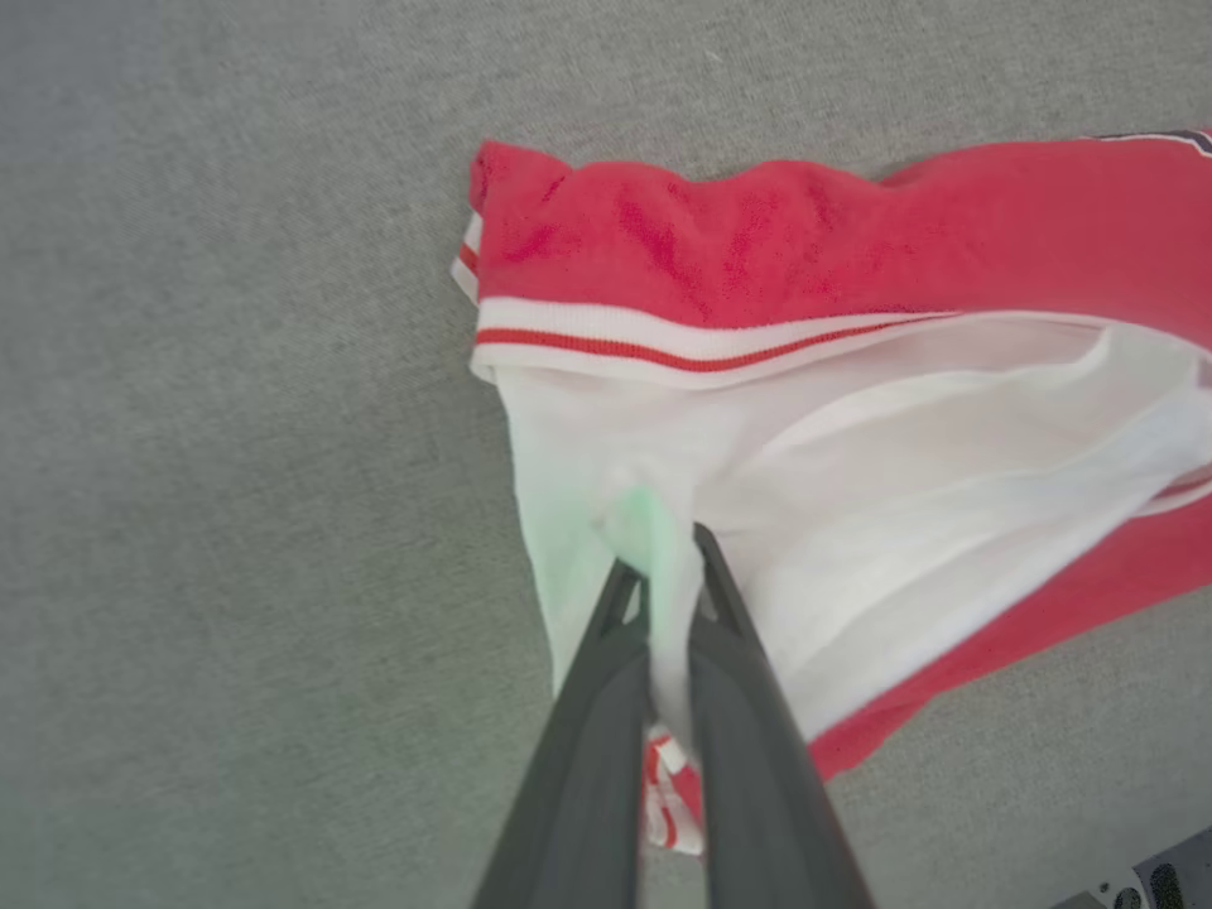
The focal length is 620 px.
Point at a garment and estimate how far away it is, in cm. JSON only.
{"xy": [1027, 380], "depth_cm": 15.6}
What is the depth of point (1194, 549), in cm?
18.3
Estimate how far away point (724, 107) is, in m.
0.166
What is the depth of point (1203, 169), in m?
0.172
